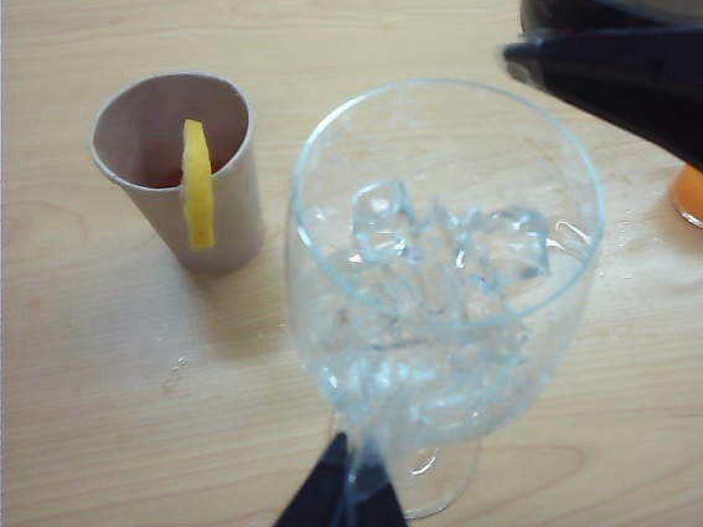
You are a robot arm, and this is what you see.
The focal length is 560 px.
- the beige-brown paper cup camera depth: 292 millimeters
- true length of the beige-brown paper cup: 105 millimeters
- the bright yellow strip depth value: 217 millimeters
